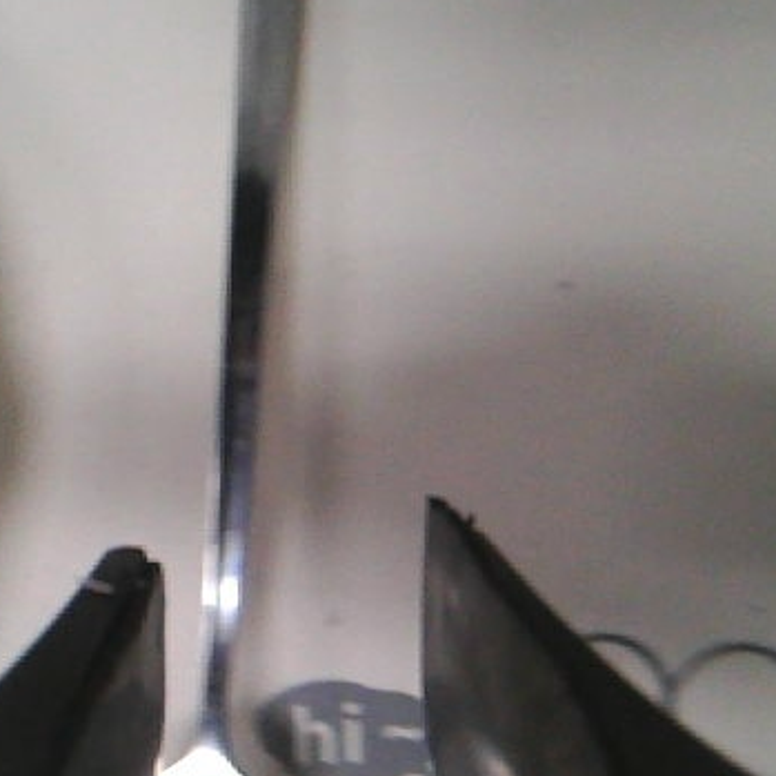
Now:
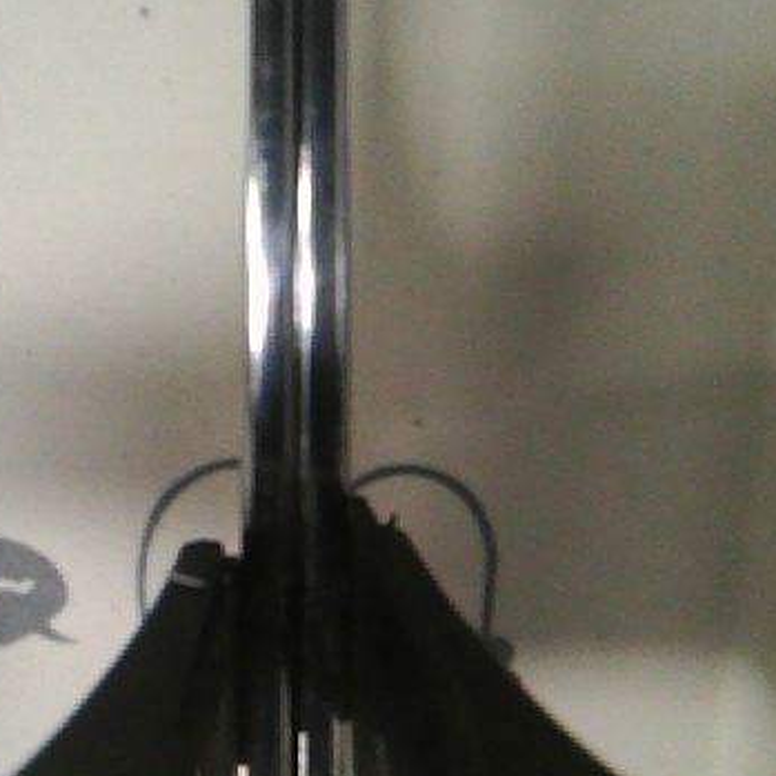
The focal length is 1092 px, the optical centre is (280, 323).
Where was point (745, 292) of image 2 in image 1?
out of view
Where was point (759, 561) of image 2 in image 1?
out of view
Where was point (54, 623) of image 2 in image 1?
hidden
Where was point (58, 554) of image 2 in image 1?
hidden
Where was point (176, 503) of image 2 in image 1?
hidden
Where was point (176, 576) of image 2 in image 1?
on the gripper
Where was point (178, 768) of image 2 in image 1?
on the gripper
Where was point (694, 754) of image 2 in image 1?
out of view
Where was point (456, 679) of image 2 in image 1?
on the gripper
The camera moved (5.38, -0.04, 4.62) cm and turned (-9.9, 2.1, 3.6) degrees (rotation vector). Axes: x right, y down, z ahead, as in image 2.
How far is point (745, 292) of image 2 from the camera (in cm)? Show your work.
Same point in image 1: out of view, so can't triangulate
Estimated depth ≈ 13.4 cm
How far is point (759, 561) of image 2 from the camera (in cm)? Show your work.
Same point in image 1: out of view, so can't triangulate
Estimated depth ≈ 14.1 cm
